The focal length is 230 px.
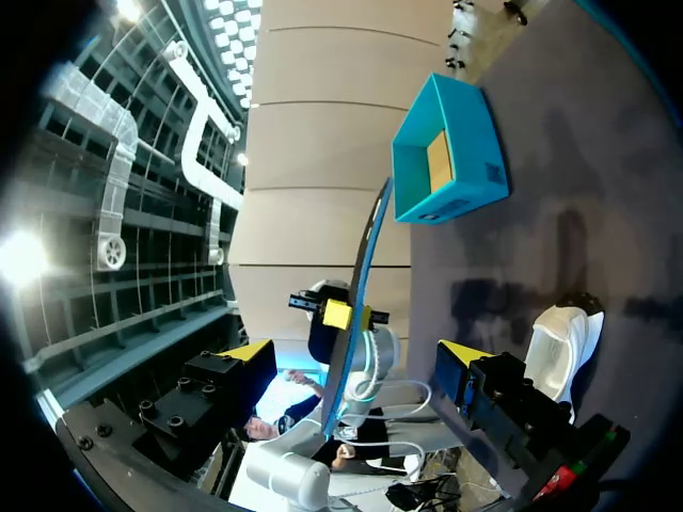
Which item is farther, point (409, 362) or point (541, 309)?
point (409, 362)

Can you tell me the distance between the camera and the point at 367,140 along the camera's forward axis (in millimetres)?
1742

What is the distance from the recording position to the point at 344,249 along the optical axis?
1702 mm

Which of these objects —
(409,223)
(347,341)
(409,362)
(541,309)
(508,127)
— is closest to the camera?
(347,341)

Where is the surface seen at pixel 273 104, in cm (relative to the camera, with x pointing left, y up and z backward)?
(71.5, 136.9, -149.0)

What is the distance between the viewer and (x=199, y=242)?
17.020 feet

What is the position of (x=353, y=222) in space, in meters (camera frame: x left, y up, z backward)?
(0.022, 0.324, -1.798)

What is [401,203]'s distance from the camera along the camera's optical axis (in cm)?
70.6

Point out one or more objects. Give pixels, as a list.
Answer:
- insole (358,289)

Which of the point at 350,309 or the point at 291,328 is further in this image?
the point at 291,328

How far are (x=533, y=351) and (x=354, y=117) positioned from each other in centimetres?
199.2

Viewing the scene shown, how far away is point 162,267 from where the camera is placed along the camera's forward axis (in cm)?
372.1

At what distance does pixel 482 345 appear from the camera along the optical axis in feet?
1.46

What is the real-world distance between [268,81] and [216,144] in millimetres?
4789

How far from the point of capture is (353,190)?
1.93 m

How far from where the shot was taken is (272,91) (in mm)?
1422

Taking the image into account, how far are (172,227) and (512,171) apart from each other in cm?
575.3

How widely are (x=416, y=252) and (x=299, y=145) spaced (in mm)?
1451
